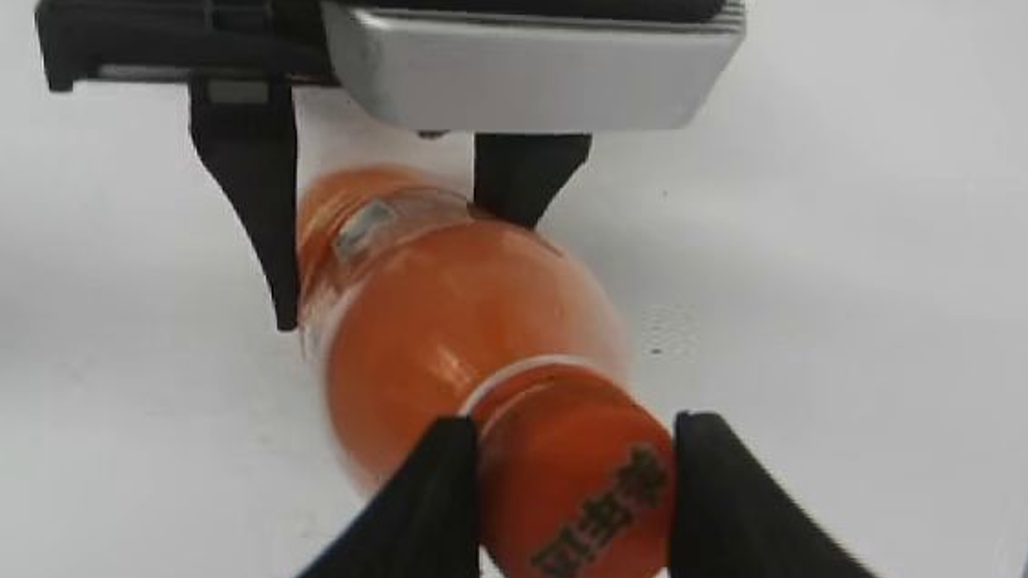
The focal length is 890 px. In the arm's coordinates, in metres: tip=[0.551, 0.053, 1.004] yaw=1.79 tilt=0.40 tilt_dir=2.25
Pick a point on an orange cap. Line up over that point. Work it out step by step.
Orange cap: at (585, 507)
Spot straight below the gripper: (578, 487)
Error right in the picture ~ -0.002 m
Error up in the picture ~ 0.000 m
Picture right, in the arm's axes = (cos(yaw), sin(yaw)) = (cos(1.79), sin(1.79)) = (-0.217, 0.976)
Picture up, in the arm's axes = (-sin(yaw), cos(yaw)) = (-0.976, -0.217)
Move = error right * picture right + error up * picture up = -0.002 * (-0.217, 0.976) + 0.000 * (-0.976, -0.217) = (0.000, -0.002) m
New position = tip + move = (0.551, 0.053) + (0.000, -0.002) = (0.551, 0.051) m
Length of the move = sqrt(0.000**2 + (-0.002)**2) = 0.002 m
Lined up before the move (within 0.02 m)? 0.002 < 0.02, so yes
